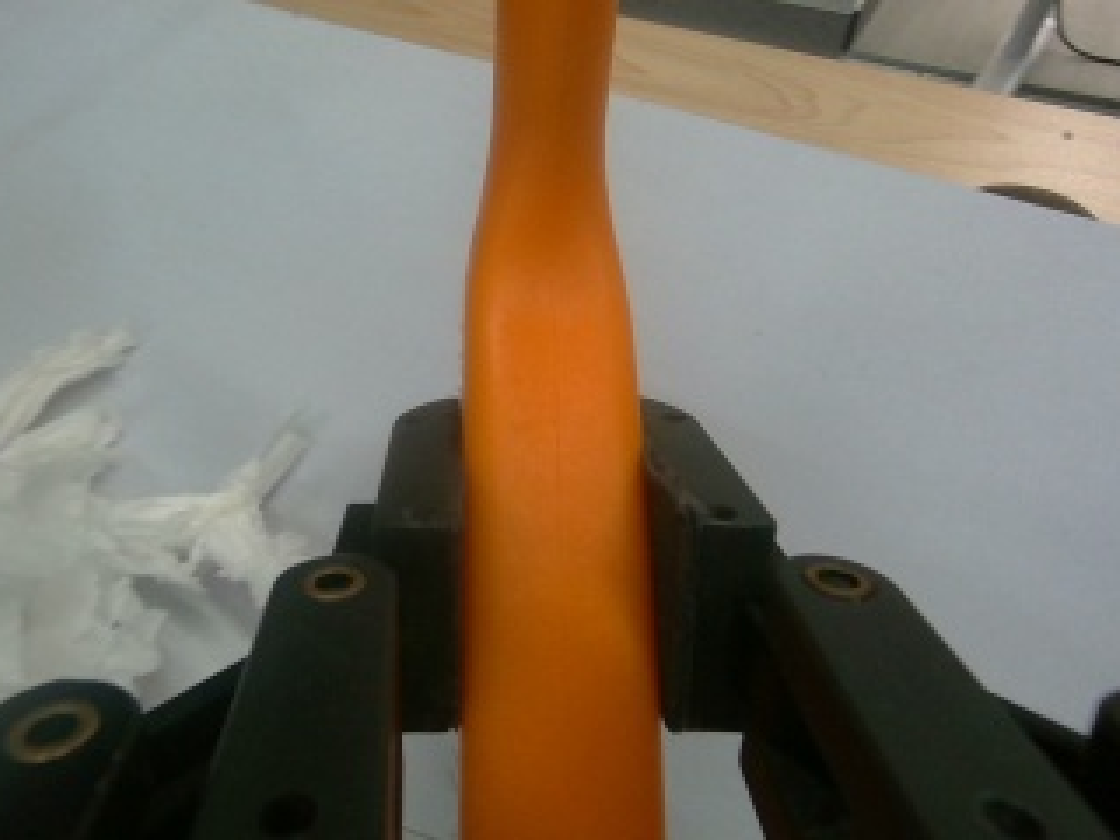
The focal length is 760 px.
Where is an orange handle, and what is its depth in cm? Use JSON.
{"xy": [561, 757], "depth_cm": 7.7}
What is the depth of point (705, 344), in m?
0.232
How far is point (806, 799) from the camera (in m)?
0.066
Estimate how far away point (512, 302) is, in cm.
10.0
